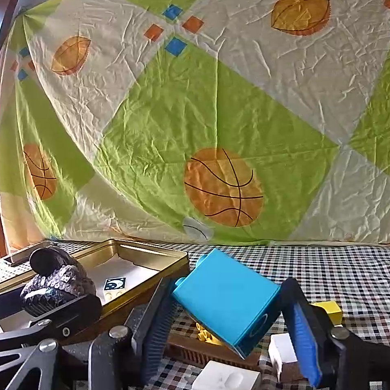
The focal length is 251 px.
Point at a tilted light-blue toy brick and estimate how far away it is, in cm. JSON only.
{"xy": [225, 303], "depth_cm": 9.9}
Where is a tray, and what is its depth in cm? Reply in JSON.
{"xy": [151, 253], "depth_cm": 41.8}
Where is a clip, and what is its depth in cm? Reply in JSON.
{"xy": [58, 284], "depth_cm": 13.3}
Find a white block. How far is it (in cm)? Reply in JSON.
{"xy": [227, 385], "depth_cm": 16.7}
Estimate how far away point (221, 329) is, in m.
0.09
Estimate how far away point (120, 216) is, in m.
0.56
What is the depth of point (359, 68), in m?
0.38
